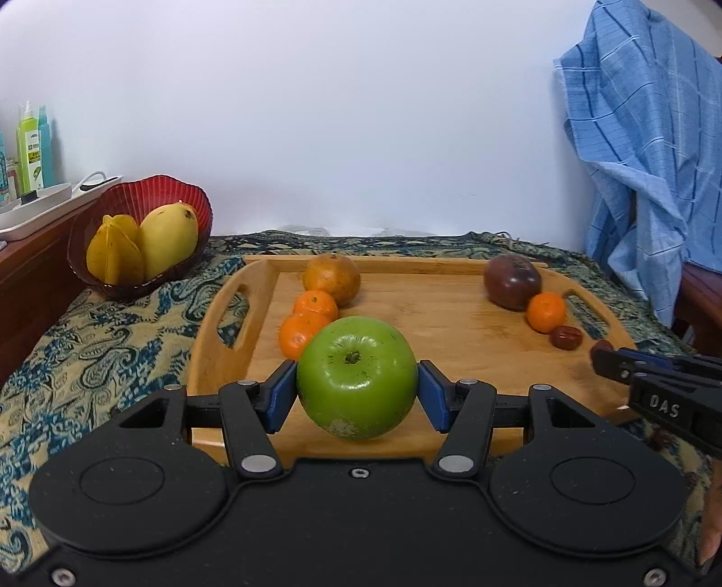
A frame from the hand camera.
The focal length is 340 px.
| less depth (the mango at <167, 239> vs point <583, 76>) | mango at <167, 239> |
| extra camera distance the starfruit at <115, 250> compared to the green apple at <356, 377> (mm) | 171 |
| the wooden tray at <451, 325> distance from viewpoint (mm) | 295 |
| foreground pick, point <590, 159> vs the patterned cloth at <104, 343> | patterned cloth at <104, 343> |
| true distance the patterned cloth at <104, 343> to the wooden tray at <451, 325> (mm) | 333 |
